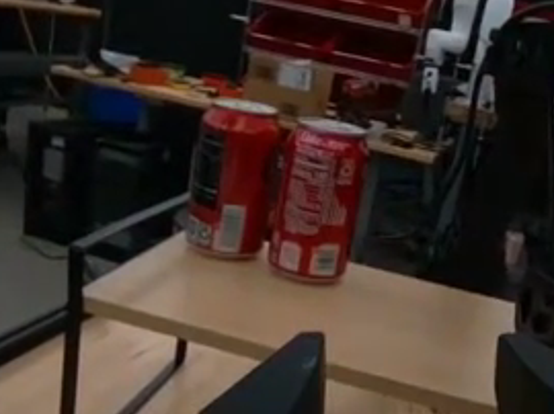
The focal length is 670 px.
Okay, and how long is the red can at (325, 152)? roughly 124 mm
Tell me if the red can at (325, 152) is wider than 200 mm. no
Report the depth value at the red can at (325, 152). roughly 493 mm
